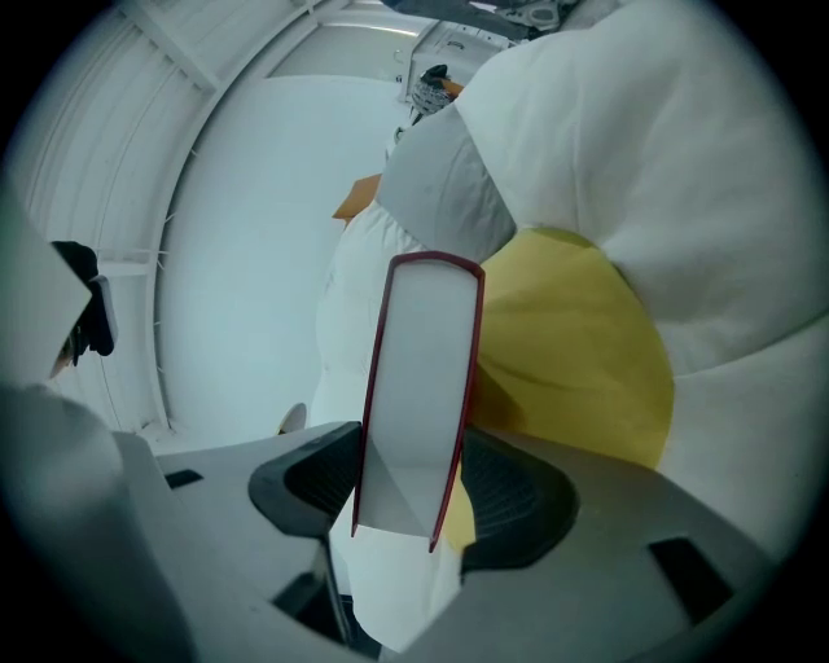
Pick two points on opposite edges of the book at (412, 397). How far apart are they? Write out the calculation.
True size ≈ 4.9 cm
Opposite edges: (367, 390), (467, 407)
Apparent size = sqrt((467 - 367)^2 + (407 - 390)^2) = 101 px
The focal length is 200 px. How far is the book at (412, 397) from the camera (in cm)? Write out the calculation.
Depth = focal length * true size / apparent size = 200 * 4.9 / 101 = 9.7 cm
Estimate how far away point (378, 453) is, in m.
0.087
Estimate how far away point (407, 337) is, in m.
0.095
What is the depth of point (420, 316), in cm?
9.6
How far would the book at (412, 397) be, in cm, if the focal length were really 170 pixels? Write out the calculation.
Depth = focal length * true size / apparent size = 170 * 4.9 / 101 = 8.2 cm
